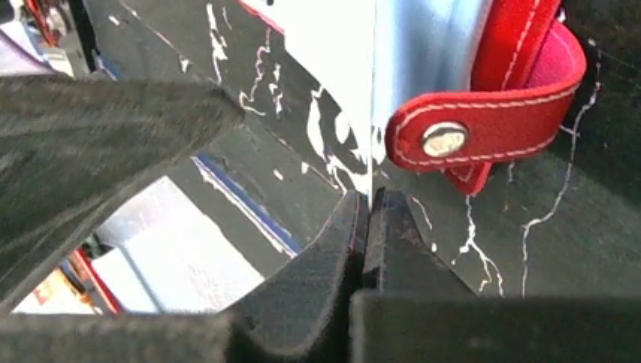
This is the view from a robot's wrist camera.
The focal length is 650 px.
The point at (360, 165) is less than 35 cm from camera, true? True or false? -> True
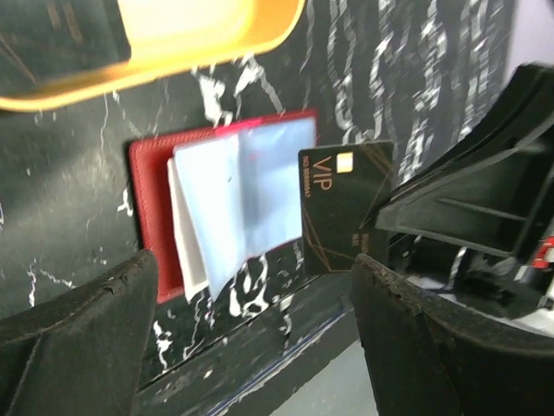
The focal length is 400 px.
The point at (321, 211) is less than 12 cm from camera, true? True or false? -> False
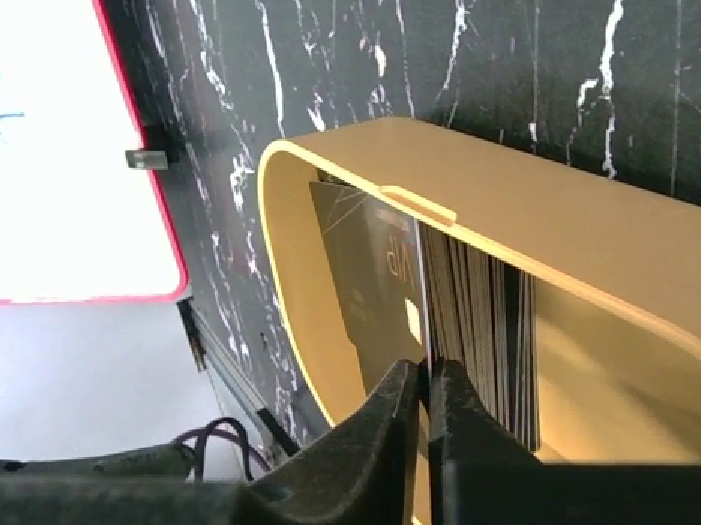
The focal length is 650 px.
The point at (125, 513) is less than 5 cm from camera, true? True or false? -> True
